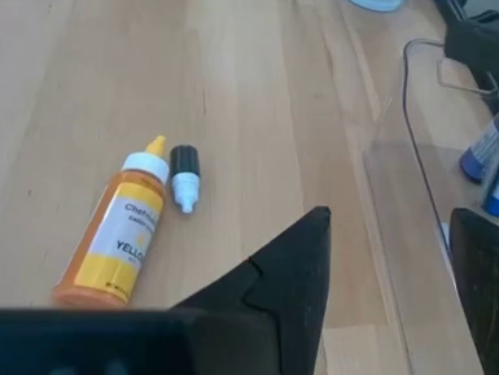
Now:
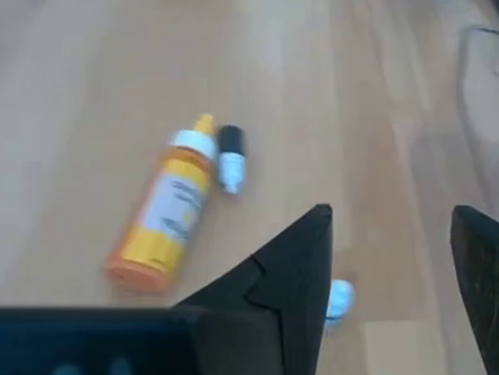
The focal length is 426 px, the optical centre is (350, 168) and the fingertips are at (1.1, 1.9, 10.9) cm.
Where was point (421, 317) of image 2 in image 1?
[380, 322]
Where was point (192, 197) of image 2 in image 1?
[146, 219]
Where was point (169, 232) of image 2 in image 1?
[122, 255]
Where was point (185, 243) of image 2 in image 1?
[139, 265]
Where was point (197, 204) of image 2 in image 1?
[151, 226]
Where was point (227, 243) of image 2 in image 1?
[182, 263]
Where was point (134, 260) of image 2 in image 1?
[85, 285]
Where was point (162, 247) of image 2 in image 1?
[114, 270]
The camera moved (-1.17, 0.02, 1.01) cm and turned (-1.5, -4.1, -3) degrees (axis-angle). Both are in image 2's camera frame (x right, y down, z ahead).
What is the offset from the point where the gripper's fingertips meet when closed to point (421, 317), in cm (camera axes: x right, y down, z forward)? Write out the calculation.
Match in image 1: (380, 322)
Lens distortion: small, but the parallax is too slight for a reliable depth
Depth by eye ≈ 27.7 cm
Right of the camera = (x - centre x) × depth / focal length = (421 - 350) × 27.7 / 426 = 4.6 cm
Down from the camera = (y - centre y) × depth / focal length = (317 - 168) × 27.7 / 426 = 9.7 cm
Offset = (right, down, depth) - fingertips = (4.6, 9.7, 27.7) - (1.1, 1.9, 10.9) = (3.5, 7.8, 16.8) cm
Between the fingers? no
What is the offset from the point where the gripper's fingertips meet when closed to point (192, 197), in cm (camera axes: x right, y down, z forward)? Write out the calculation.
Match in image 1: (146, 219)
Lens distortion: small, but the parallax is too slight for a reliable depth
Depth by eye ≈ 24.1 cm
Right of the camera = (x - centre x) × depth / focal length = (192 - 350) × 24.1 / 426 = -8.9 cm
Down from the camera = (y - centre y) × depth / focal length = (197 - 168) × 24.1 / 426 = 1.6 cm
Offset = (right, down, depth) - fingertips = (-8.9, 1.6, 24.1) - (1.1, 1.9, 10.9) = (-10.0, -0.3, 13.2) cm
Between the fingers? no
